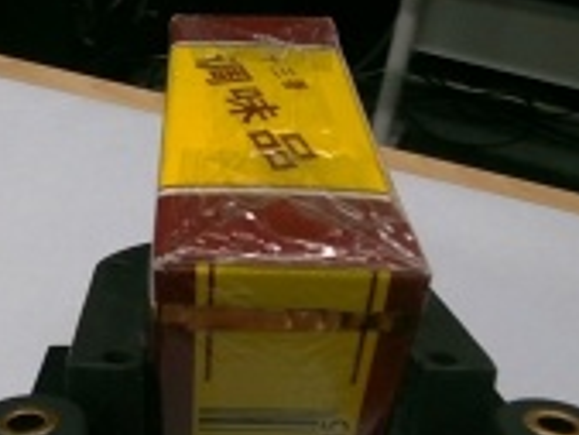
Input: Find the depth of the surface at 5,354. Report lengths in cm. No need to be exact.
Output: About 25 cm
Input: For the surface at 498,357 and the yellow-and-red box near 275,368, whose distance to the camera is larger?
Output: The surface at 498,357
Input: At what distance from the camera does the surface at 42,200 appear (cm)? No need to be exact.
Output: About 33 cm
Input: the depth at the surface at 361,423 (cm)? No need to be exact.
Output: About 8 cm
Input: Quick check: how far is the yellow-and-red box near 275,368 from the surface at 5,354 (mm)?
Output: About 204 mm
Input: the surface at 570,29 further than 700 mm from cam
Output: Yes
